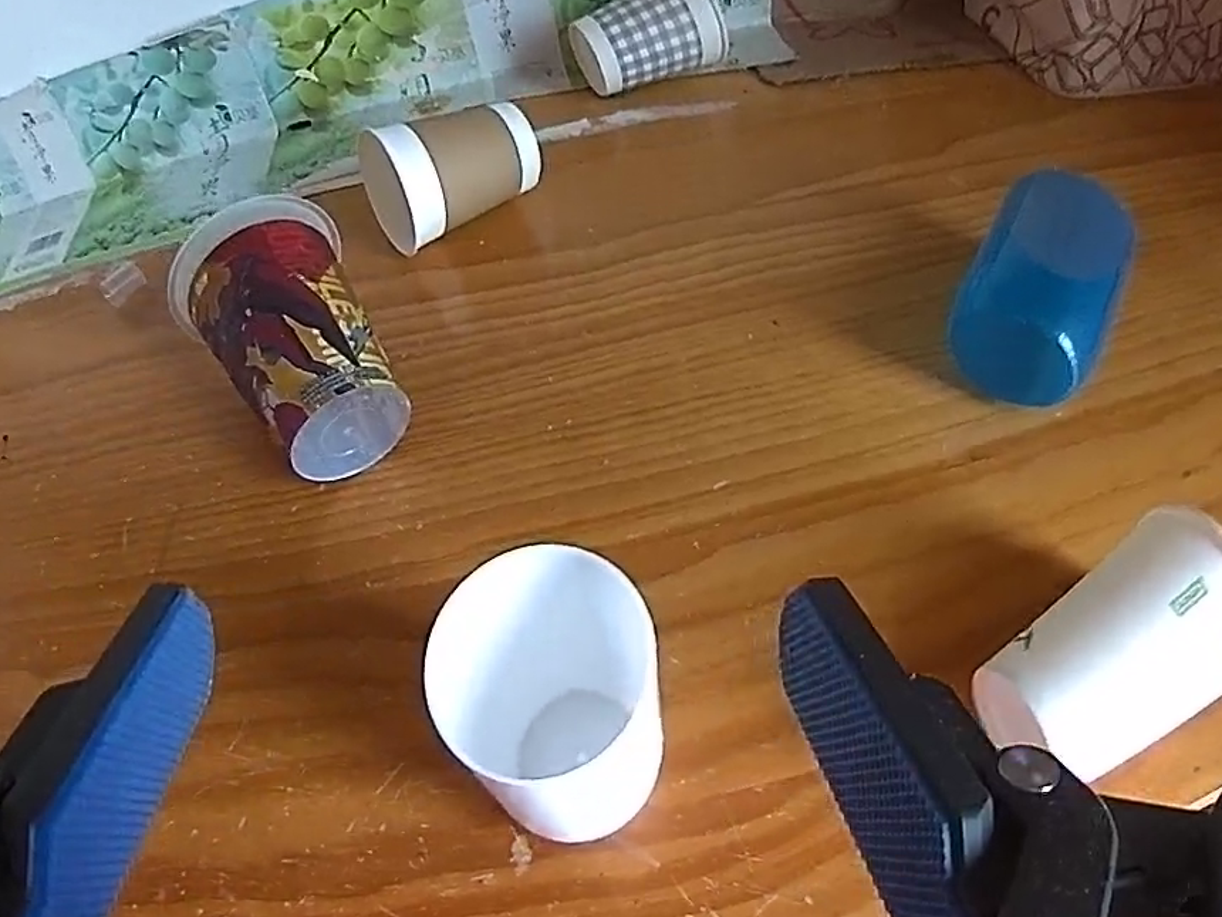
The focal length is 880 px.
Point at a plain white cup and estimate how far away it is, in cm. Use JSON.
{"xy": [544, 646], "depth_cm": 22.7}
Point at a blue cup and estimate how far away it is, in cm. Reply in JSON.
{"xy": [1035, 306], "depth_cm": 29.5}
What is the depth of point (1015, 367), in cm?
30.9
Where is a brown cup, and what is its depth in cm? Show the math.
Position in the image: (434, 171)
Edges: (372, 201), (529, 122)
Apparent size = sqrt((529 - 372)^2 + (201 - 122)^2) = 176 px
Actual size: about 9.3 cm
Distance = focal length * actual size / apparent size = 880 * 9.3 / 176 = 46.5 cm
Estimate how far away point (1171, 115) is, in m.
0.44
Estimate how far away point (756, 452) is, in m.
0.34
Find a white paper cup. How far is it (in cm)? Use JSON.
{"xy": [1168, 627], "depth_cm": 19.0}
